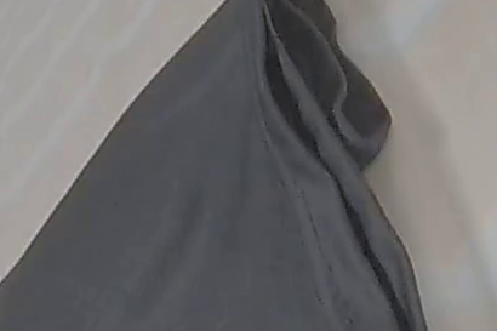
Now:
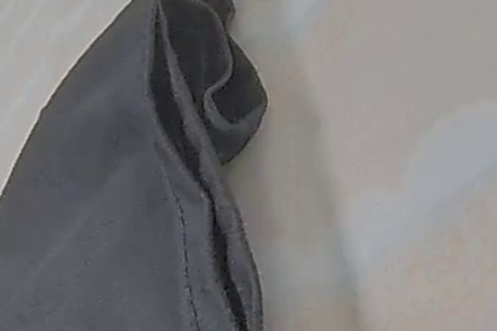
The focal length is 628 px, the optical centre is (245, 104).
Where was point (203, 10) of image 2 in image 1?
[301, 19]
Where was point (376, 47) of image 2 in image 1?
out of view
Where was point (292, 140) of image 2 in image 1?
[418, 151]
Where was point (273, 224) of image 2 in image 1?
[402, 242]
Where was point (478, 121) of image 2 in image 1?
out of view
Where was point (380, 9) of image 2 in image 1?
out of view
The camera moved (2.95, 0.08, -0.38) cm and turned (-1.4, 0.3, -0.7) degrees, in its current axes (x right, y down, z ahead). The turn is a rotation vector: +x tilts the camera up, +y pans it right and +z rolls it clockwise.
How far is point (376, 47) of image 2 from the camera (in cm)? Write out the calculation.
In image 1: out of view, so can't triangulate
Depth ≈ 14.7 cm
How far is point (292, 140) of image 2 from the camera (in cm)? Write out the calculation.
In image 1: (418, 151)
Lens distortion: small
With the camera's turn undone = (418, 151) rotated by (1.4, -0.3, 0.7) degrees = (414, 138)
Shift in x = 414 − 292 = 122 px
Pixels from centre = 414 − 245 = 169 px
Depth = (focal length × move right − pixels from centre × move ahead) ÷ shift = (628 × 2.95 − 169 × (-0.38)) ÷ 122 = (1852.6 − (-64.22)) ÷ 122 = 1916.82 ÷ 122 = 15.7 cm
